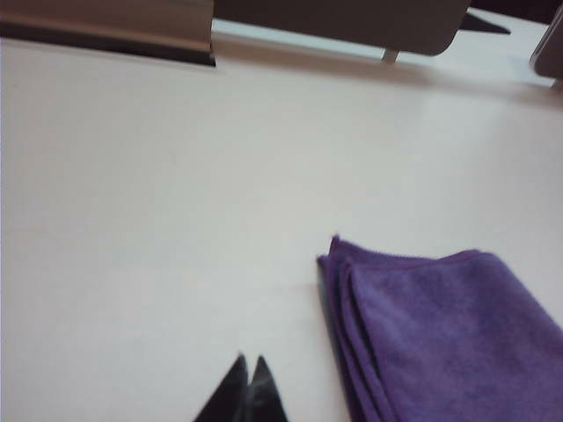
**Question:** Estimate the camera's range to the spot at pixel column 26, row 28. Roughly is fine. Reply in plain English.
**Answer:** It's about 484 mm away.

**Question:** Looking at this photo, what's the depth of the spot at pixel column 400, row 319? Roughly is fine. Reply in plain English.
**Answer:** Its depth is about 253 mm.

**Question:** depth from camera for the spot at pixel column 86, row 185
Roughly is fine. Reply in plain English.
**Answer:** About 300 mm.

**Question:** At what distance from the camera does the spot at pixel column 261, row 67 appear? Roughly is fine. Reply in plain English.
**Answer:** The depth is 559 mm.

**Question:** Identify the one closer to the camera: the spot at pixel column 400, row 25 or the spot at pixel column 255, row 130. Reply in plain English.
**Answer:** Should be the spot at pixel column 255, row 130.

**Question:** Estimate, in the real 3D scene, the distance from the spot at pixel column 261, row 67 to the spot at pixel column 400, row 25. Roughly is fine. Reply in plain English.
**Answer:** Roughly 267 mm.

